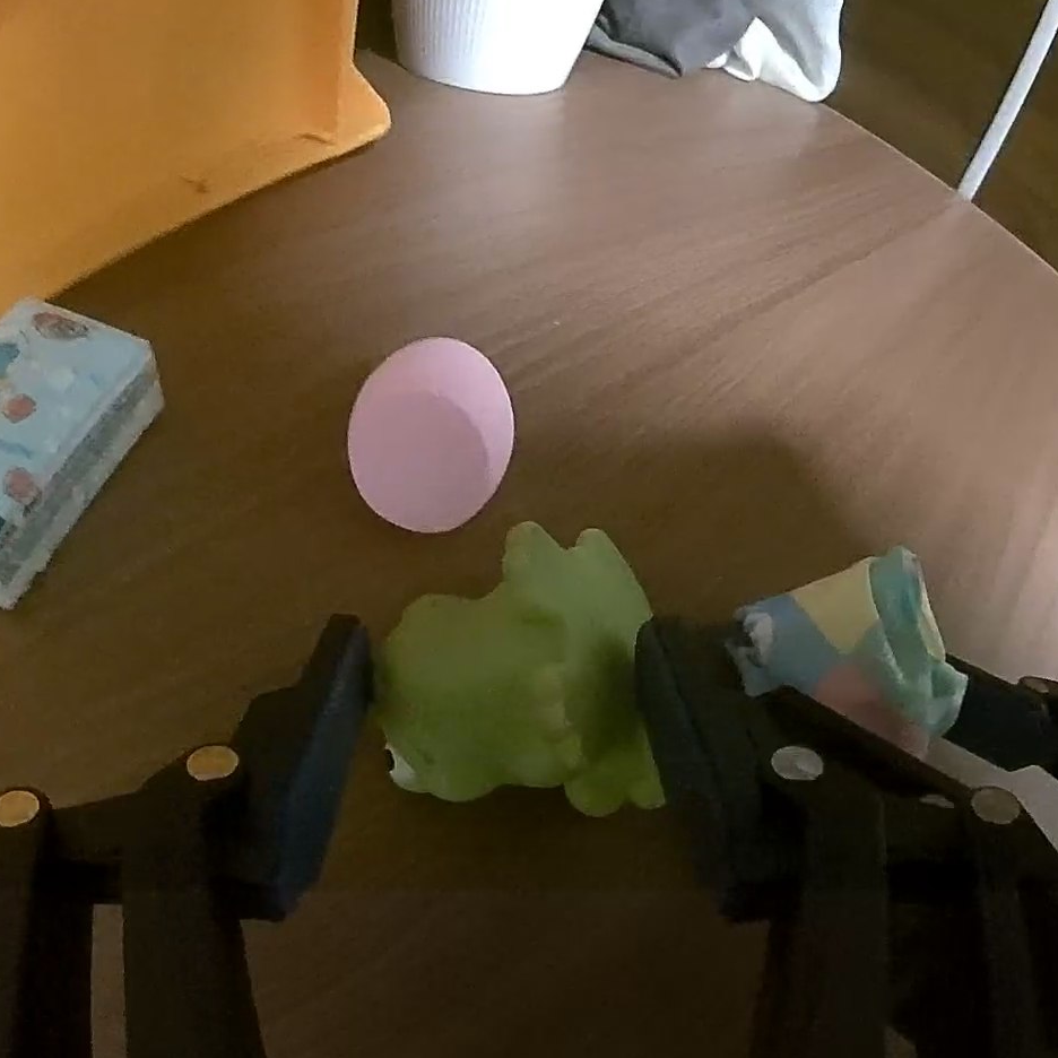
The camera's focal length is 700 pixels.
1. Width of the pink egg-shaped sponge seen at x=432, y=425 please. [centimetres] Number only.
3.5
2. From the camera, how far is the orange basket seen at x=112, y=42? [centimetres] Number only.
15.2
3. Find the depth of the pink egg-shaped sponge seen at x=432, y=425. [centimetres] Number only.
14.4
